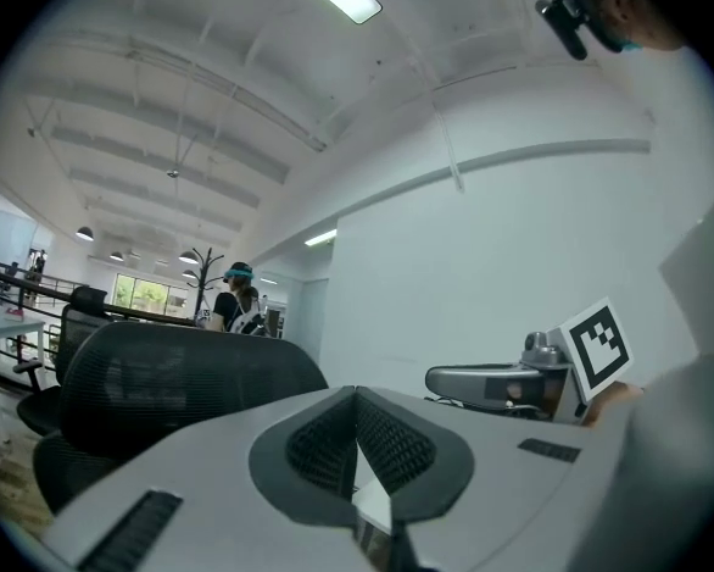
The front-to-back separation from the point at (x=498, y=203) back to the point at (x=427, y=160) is 11.4 inches.
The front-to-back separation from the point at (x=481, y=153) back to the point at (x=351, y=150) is 35.7 inches.
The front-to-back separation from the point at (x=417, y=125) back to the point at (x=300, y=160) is 59.0 inches.
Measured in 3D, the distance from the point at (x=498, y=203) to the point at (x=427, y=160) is 22.1 inches.
